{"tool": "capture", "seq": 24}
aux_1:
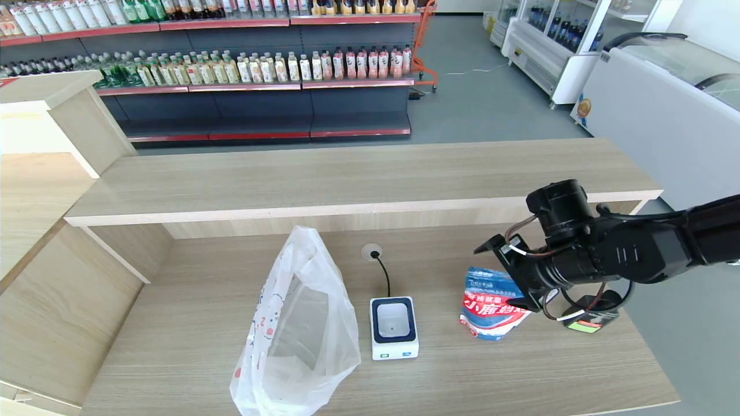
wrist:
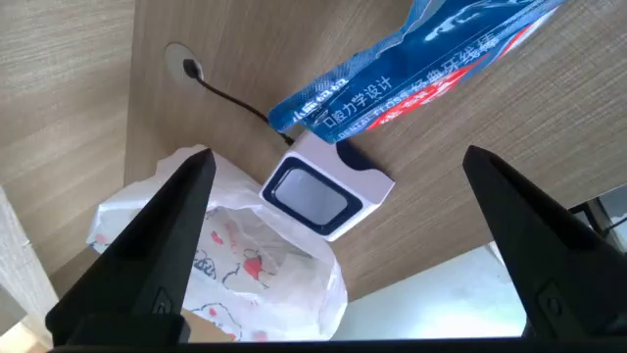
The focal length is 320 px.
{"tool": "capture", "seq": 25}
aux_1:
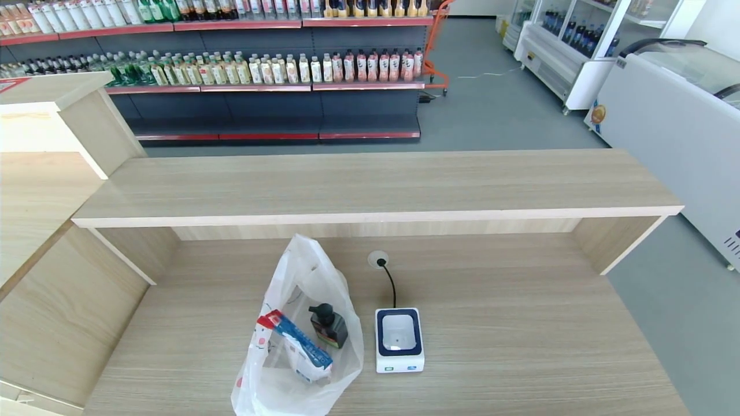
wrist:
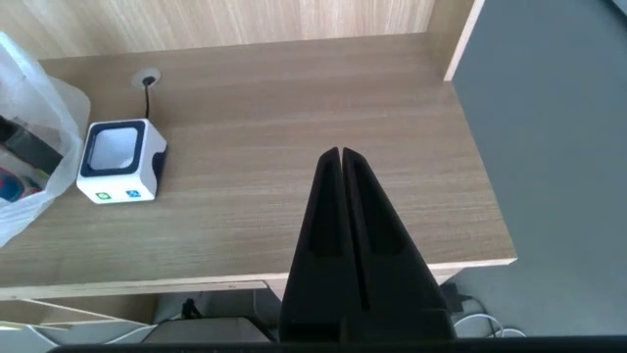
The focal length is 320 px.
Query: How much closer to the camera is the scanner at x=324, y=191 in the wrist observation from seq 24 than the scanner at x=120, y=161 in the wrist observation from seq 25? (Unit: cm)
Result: 14.8
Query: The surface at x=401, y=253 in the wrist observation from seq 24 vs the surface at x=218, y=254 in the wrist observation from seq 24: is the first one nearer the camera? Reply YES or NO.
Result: YES
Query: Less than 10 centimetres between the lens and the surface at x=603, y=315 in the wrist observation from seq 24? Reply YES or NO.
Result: YES
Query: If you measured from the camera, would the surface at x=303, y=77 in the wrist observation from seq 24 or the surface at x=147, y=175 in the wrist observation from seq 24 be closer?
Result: surface at x=303, y=77 in the wrist observation from seq 24
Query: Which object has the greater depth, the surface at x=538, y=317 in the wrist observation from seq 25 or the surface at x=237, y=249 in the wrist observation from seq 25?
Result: surface at x=538, y=317 in the wrist observation from seq 25
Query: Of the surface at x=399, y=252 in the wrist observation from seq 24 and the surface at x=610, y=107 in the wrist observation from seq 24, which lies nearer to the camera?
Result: surface at x=610, y=107 in the wrist observation from seq 24
